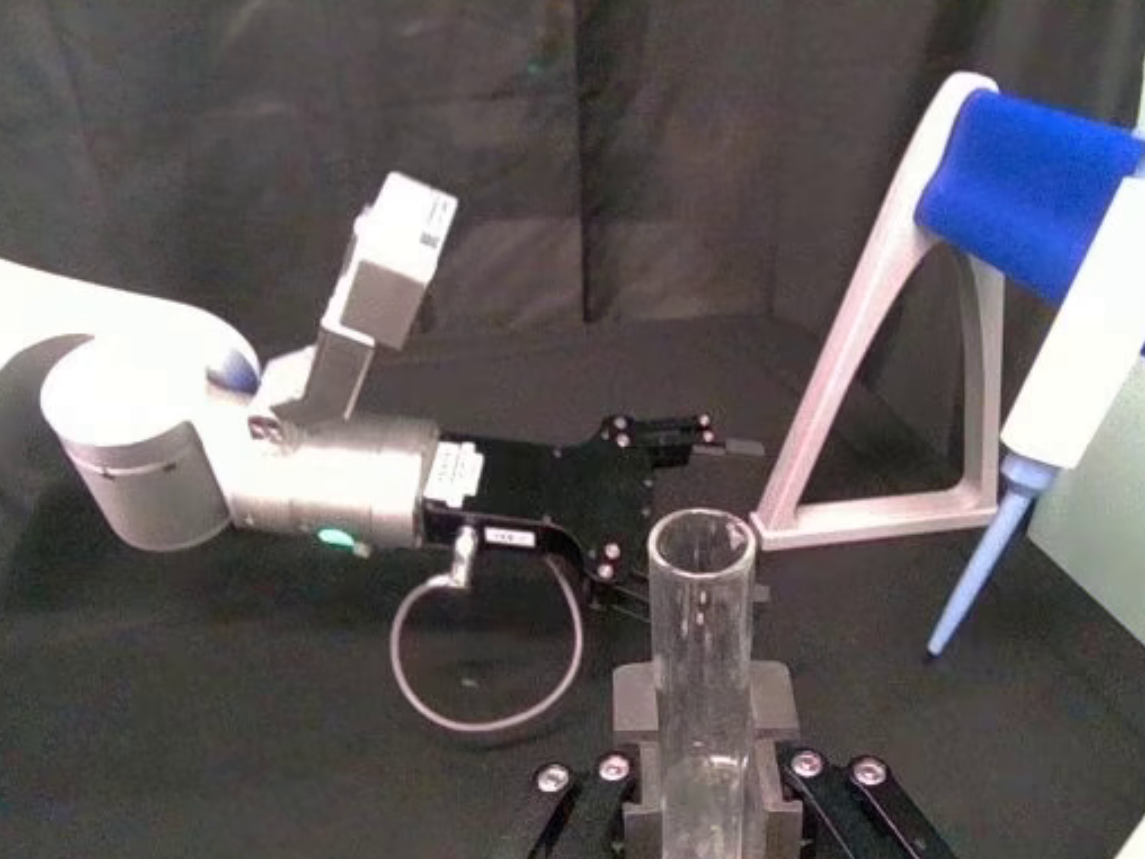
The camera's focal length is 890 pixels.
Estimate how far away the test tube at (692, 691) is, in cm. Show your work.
Real size: about 1.5 cm
Edges: (657, 691), (749, 691)
Apparent size = 749 - 657 = 92 px
Depth = focal length * real size / apparent size = 890 * 1.5 / 92 = 14.5 cm
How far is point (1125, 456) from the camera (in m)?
0.847
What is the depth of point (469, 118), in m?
0.709
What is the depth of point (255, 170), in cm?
69.4
